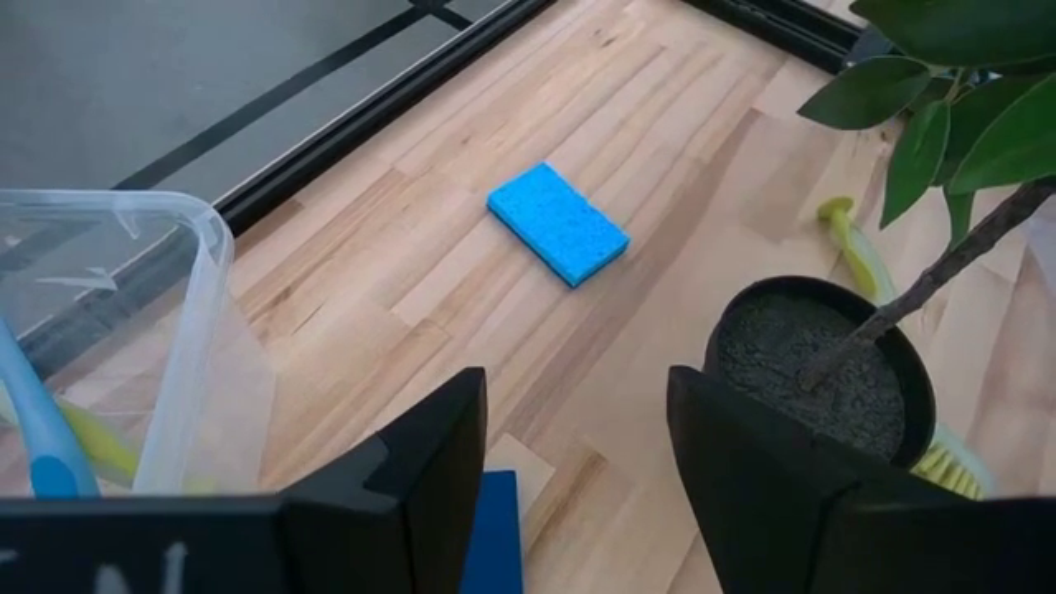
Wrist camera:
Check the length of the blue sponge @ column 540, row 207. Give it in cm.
10.3 cm
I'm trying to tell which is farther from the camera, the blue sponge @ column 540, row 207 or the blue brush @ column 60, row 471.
The blue sponge
